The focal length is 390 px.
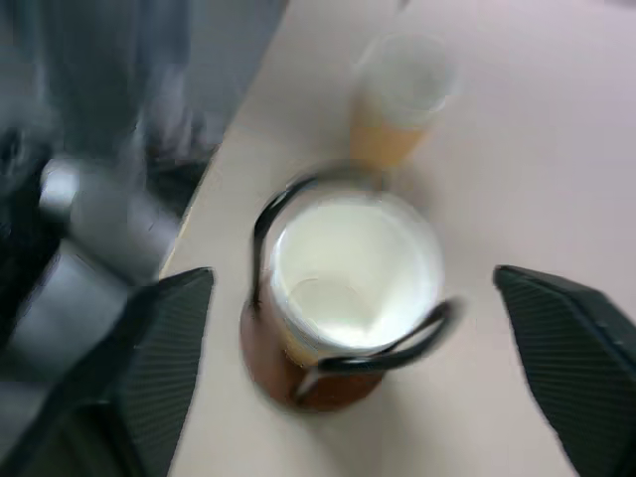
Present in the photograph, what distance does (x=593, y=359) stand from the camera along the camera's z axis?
67 mm

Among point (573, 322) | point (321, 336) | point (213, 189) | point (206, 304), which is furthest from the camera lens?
point (213, 189)

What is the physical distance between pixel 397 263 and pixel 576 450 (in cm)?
13.8

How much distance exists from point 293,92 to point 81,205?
229mm

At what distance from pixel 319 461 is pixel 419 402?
73mm

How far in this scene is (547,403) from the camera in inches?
3.15

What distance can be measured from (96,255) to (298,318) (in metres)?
0.31

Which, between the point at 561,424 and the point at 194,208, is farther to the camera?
the point at 194,208

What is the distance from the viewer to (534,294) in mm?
85

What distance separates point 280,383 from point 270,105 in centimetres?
24.2

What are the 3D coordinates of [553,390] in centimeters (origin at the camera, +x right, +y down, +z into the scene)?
(4.8, 3.1, 7.8)

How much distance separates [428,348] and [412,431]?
0.399 ft

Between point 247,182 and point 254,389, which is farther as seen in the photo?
point 247,182

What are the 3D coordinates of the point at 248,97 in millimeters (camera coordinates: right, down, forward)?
(-59, -129, 360)

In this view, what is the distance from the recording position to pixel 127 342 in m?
0.06

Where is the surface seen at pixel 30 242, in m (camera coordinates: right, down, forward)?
(-0.259, 0.004, 0.355)

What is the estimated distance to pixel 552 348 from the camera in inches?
3.09

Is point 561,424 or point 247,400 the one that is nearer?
point 561,424

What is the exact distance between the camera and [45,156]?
385mm

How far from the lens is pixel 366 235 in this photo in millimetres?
212

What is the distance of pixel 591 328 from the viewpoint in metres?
0.07

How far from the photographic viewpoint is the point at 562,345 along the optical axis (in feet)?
0.25

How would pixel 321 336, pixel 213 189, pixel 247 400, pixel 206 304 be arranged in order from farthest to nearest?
pixel 213 189 → pixel 247 400 → pixel 321 336 → pixel 206 304
